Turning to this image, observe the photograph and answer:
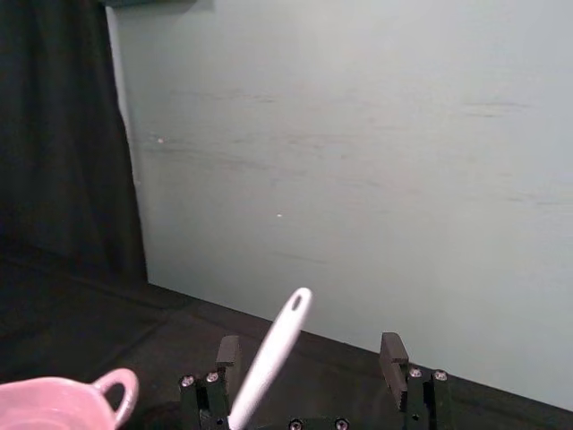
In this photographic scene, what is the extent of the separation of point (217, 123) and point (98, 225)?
40.8 cm

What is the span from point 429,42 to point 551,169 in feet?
0.892

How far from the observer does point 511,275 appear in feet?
1.985

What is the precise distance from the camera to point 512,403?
355 millimetres

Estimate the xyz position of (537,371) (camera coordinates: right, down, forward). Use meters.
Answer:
(0.459, 0.284, 0.638)

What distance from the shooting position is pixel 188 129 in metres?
0.796

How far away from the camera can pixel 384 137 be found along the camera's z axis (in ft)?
2.049

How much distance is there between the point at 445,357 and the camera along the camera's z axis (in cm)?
70.4

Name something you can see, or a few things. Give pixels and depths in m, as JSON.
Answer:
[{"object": "spoon handle", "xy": [269, 355], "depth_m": 0.203}]

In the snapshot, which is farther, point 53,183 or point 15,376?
point 53,183

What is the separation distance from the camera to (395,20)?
56.2 cm

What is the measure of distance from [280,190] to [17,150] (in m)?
0.570

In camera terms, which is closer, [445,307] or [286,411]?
[286,411]

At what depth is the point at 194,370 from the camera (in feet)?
1.282

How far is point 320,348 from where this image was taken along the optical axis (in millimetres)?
424

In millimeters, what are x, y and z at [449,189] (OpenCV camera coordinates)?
(282, -45, 605)

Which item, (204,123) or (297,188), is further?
(204,123)

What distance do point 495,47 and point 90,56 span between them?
78.9cm
